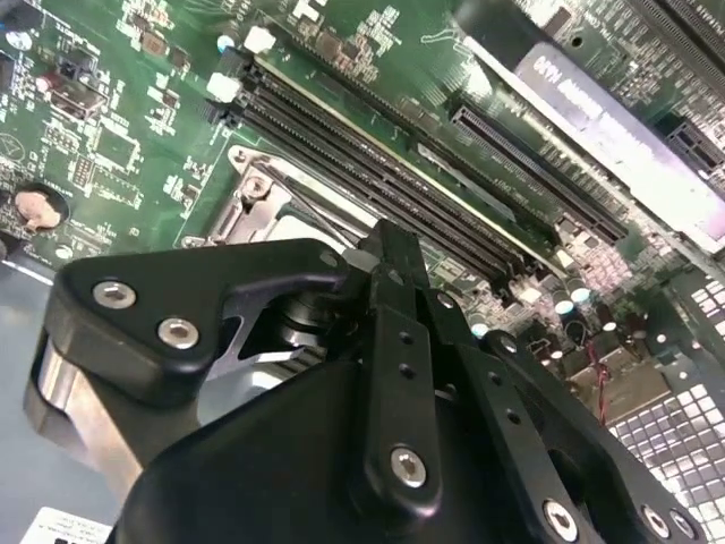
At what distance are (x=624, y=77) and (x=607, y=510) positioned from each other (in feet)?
0.467

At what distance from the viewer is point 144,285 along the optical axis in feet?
0.249

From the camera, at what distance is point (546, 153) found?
0.574 ft

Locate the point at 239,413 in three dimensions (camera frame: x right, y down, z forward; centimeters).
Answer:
(-1.9, 2.2, 6.8)

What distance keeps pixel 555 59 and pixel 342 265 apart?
0.066 metres

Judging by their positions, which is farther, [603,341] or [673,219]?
[603,341]

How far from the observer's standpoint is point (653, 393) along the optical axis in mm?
206

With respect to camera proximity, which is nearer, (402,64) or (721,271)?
(721,271)

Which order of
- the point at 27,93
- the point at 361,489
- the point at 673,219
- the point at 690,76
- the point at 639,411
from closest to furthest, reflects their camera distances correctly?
the point at 361,489 < the point at 673,219 < the point at 690,76 < the point at 27,93 < the point at 639,411

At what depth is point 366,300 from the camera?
0.113m

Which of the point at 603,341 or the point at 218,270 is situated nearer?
the point at 218,270

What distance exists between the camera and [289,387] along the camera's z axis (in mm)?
77

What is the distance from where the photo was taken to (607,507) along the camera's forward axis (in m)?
0.080

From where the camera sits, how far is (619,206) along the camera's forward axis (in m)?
0.187

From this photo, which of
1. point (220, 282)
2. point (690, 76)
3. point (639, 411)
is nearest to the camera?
point (220, 282)

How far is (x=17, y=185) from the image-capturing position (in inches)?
8.14

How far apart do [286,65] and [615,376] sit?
212mm

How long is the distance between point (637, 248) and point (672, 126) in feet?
0.194

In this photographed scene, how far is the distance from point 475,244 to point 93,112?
6.69 inches

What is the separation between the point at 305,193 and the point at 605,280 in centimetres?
14.6

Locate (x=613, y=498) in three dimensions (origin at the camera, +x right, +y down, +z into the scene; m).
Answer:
(0.046, 0.041, 0.080)

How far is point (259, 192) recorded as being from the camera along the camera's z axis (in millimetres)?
190

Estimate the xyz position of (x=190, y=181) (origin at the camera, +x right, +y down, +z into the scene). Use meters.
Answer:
(-0.075, -0.039, 0.198)
